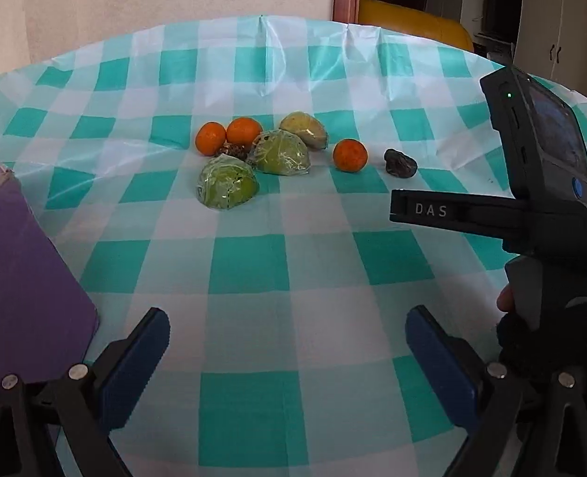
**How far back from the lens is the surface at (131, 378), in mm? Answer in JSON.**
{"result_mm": 73}

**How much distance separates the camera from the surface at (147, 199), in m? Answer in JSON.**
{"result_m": 0.266}

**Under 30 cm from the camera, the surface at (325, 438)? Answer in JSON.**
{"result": true}

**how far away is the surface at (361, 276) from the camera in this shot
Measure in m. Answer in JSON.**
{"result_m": 0.207}

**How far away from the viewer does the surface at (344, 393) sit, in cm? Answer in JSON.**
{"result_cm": 14.4}

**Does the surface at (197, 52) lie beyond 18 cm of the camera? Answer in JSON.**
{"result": true}

